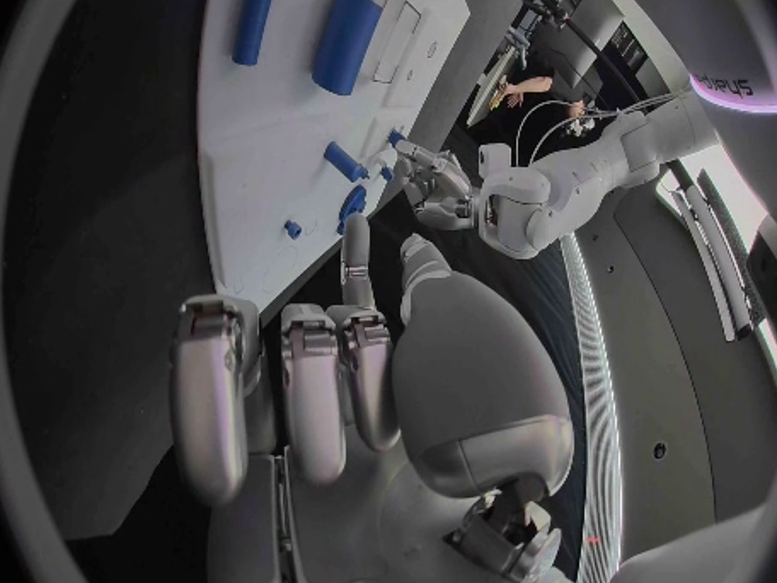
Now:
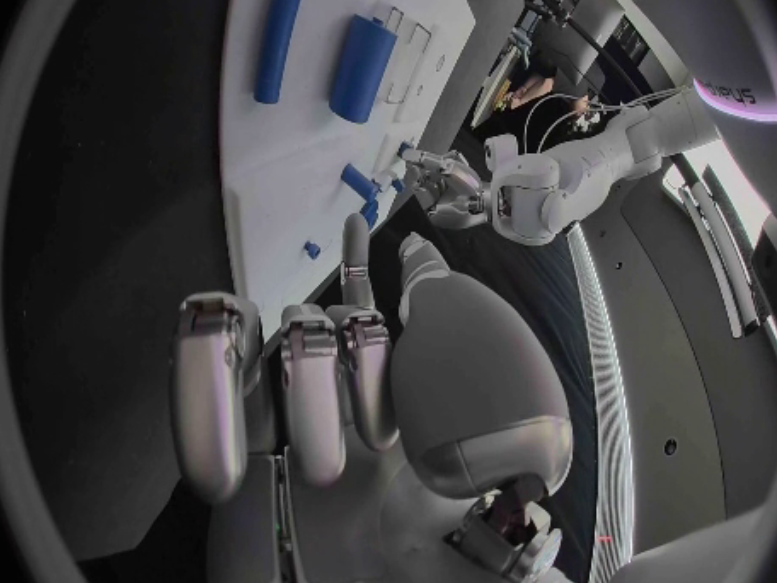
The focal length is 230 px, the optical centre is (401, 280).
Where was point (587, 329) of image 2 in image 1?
[577, 333]
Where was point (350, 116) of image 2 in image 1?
[333, 88]
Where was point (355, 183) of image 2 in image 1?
[339, 162]
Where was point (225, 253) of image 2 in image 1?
[202, 225]
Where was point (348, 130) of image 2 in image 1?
[332, 106]
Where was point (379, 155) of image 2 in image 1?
[366, 139]
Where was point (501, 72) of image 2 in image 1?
[498, 72]
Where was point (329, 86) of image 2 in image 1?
[313, 57]
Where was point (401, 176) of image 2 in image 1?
[390, 166]
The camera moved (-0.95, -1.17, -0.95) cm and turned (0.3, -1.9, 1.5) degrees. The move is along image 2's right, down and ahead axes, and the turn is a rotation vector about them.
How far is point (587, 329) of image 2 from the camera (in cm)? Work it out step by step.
Match in image 1: (577, 333)
Lens distortion: too large to triangulate
Estimated depth ≈ 181.1 cm
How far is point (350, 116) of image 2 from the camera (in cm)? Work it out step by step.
Match in image 1: (333, 88)
Lens distortion: too large to triangulate
Estimated depth ≈ 14.6 cm
